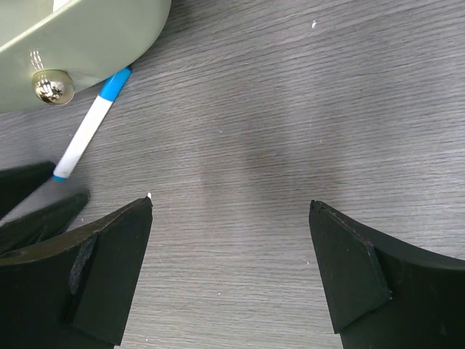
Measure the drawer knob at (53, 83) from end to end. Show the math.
Real size ≈ 2.0 cm
Endpoints: (53, 70), (53, 104)
Size in the image = 104 − 70 = 34 px
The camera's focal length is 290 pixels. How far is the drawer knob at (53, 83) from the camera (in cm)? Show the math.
Depth = focal length × real size / size in the image = 290 × 2.0 / 34 = 17.1 cm
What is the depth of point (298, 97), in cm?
18.5
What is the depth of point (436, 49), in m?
0.158
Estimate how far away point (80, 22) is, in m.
0.133
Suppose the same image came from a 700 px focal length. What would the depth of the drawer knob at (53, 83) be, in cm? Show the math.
Depth = focal length × real size / size in the image = 700 × 2.0 / 34 = 41.2 cm
